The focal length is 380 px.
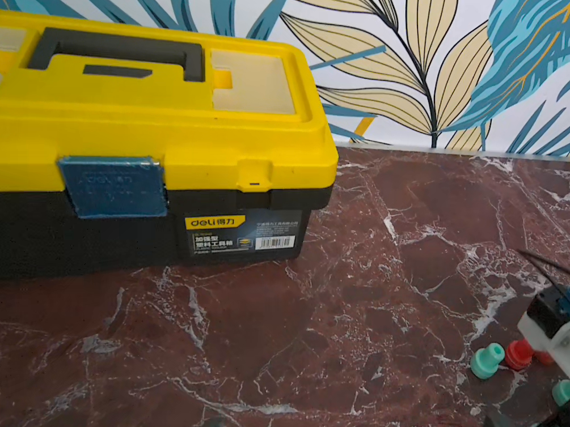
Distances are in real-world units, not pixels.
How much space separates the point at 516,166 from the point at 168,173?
61.1 cm

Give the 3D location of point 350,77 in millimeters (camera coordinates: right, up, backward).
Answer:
(104, 194, -575)

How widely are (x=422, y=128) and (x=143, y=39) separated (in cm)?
45.7

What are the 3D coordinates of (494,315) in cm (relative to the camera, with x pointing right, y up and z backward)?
(26.2, -11.9, -43.6)

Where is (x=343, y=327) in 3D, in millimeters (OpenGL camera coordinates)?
(67, -117, -410)

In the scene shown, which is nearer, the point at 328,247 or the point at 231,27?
the point at 328,247

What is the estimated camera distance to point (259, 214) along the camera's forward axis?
1.266ft

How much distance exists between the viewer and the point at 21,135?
0.299 metres

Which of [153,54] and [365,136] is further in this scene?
[365,136]

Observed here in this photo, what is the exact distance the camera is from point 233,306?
417 millimetres

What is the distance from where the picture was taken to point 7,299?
1.326ft

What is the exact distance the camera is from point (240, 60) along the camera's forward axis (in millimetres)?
388

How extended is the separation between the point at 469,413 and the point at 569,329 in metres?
0.143

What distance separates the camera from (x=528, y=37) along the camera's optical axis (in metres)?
0.545

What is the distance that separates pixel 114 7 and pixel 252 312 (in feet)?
1.230

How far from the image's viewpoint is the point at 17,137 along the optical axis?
0.984 feet

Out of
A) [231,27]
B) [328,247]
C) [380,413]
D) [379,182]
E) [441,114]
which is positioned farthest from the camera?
[441,114]

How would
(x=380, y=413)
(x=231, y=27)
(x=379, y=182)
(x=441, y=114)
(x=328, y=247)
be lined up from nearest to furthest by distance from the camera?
(x=380, y=413) → (x=328, y=247) → (x=231, y=27) → (x=379, y=182) → (x=441, y=114)

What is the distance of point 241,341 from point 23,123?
0.241 meters

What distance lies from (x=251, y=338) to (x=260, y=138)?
0.622 feet

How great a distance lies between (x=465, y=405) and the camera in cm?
36.3

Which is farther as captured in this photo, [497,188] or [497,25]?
[497,188]

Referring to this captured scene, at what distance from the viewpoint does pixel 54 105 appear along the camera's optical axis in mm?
305
